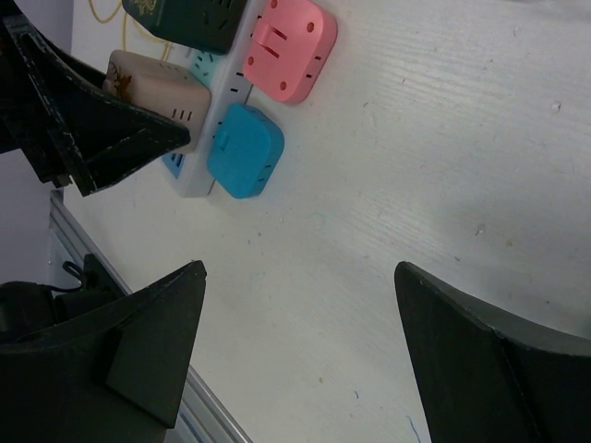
Prompt: Relative position in the image: is the pink plastic plug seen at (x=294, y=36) right or left of the long white plastic power strip?
Options: left | right
Response: right

Prompt: Assuming the dark green cube adapter stays put, should the long white plastic power strip be carried down or up in the picture to reach it?
Options: down | up
Response: up

Prompt: Based on the image, should the gripper go left or right to approach the dark green cube adapter?
Options: right | left
Response: left

Prompt: Would the fingertips end up beyond the pink plastic plug if the gripper moved forward exactly 38 cm?
Options: No | Yes
Response: Yes

